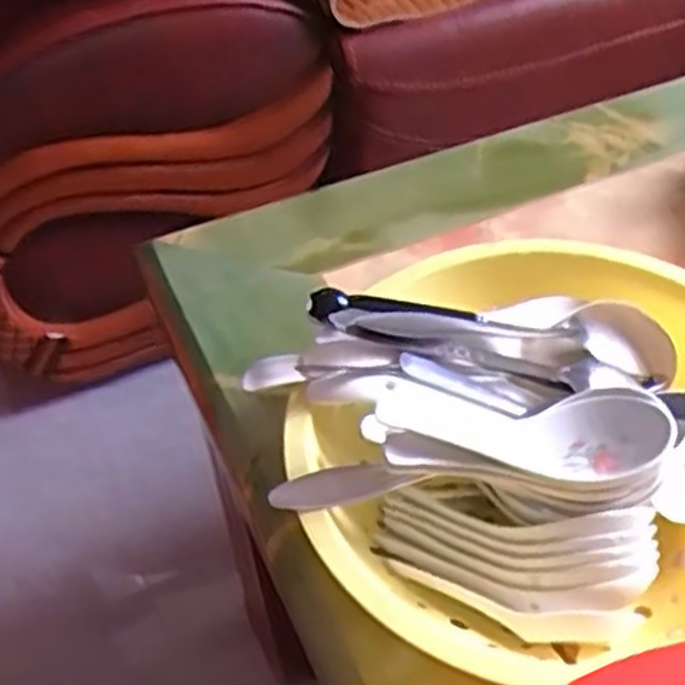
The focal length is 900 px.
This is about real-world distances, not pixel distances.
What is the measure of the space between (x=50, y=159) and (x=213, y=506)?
0.418 meters

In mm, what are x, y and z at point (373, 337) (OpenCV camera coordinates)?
(15, -3, 447)

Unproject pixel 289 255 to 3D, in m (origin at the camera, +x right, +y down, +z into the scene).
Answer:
(-0.035, -0.058, 0.602)

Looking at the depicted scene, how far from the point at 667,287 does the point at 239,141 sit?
63.1 centimetres

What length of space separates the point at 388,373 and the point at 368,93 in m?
0.673

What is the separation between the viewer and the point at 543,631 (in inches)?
15.35

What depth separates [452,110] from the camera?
1066 millimetres

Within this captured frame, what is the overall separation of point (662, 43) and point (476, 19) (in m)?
0.279

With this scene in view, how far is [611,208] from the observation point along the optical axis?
622 millimetres

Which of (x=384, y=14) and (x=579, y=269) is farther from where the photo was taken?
(x=384, y=14)

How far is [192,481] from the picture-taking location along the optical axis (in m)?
1.089

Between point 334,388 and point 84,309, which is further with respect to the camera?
point 84,309

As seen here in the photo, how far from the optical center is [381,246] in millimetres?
613

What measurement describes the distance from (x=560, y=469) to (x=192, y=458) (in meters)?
0.766

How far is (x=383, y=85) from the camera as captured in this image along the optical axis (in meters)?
1.036

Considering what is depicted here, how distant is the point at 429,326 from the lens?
447mm

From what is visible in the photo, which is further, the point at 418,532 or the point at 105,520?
the point at 105,520

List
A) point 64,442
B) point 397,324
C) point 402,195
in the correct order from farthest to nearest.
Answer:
point 64,442, point 402,195, point 397,324

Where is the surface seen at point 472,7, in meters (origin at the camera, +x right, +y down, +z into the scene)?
(0.153, -0.395, 1.044)

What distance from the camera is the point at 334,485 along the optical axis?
1.318 feet

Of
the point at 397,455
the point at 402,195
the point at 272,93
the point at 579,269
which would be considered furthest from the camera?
the point at 272,93

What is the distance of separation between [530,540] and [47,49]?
740mm

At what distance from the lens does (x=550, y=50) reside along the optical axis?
107.8cm
